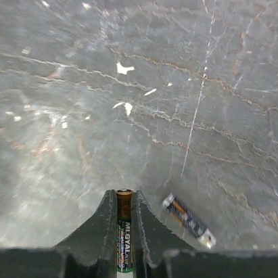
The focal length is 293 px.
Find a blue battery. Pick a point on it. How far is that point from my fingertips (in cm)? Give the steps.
Where the fingertips would meet: at (125, 196), depth ≈ 15.0 cm
Blue battery: at (188, 221), depth ≈ 18.1 cm
Ahead = object depth − fingertip depth = 18.1 − 15.0 = 3.1 cm
Right of the fingertips ≈ 3.9 cm
Down from the fingertips ≈ 1.9 cm
Total distance = √(ahead² + right² + down²) = √(3.1² + 3.9² + 1.9²) = 5.3 cm
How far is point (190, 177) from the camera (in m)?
0.188
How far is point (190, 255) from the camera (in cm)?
3.4
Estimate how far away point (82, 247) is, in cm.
7.8
